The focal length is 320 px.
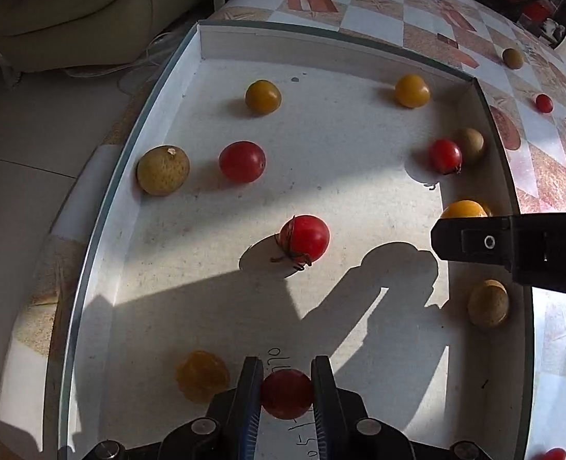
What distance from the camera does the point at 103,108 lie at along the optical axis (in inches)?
38.35

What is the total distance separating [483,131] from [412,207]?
8.7cm

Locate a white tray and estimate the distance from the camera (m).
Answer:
(336,46), 0.204 m

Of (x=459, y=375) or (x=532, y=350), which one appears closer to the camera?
(x=532, y=350)

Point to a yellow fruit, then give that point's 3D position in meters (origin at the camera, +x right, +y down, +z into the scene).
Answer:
(201,375), at (-0.032, 0.056, 0.113)

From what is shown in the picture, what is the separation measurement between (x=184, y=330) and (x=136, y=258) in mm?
46

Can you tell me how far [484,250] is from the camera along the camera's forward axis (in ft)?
0.35

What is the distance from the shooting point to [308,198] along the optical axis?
0.17 m

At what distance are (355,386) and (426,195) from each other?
11.8cm

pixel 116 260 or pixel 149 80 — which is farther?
pixel 149 80

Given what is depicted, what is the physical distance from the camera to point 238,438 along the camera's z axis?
2.75 inches

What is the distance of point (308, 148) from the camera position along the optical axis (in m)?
0.18

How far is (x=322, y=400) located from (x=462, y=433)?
105 millimetres

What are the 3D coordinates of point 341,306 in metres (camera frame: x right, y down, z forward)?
(0.028, 0.036, 0.147)

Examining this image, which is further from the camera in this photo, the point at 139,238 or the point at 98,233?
the point at 139,238

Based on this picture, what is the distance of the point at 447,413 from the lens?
128mm

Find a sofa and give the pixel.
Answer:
(93,8)

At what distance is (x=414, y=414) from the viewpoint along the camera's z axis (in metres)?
0.13

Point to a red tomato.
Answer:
[287, 395]

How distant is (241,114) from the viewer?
0.639ft

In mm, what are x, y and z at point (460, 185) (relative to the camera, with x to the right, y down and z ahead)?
(115, -33, 186)
